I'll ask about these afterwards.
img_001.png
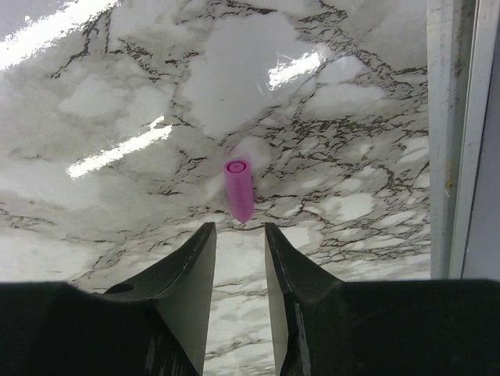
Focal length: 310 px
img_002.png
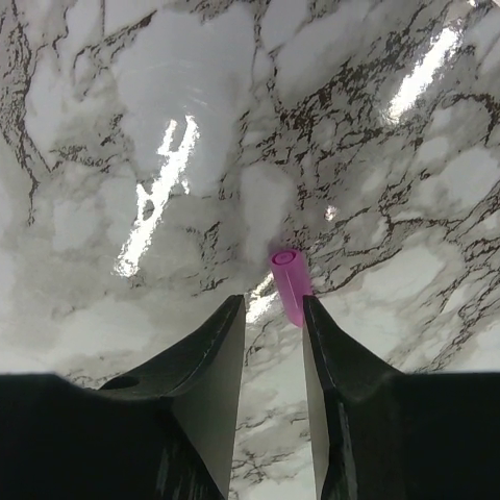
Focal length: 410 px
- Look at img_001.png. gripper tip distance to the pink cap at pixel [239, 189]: 2 cm
